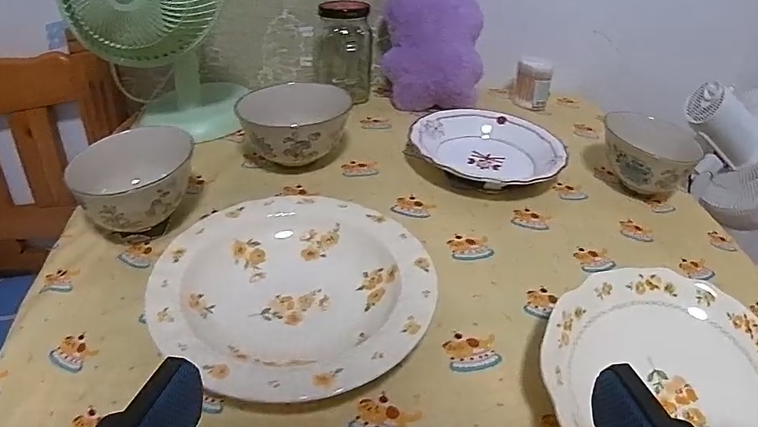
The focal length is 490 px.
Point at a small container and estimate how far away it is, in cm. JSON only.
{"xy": [533, 82], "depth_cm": 67.6}
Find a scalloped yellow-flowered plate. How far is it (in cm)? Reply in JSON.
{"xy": [674, 368], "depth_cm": 30.4}
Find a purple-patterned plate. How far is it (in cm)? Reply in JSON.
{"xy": [488, 151], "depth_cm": 56.0}
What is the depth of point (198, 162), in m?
0.518
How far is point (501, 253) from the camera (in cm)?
41.6
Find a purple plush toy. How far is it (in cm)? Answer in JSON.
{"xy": [433, 33], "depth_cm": 61.1}
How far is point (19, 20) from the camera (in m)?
0.550
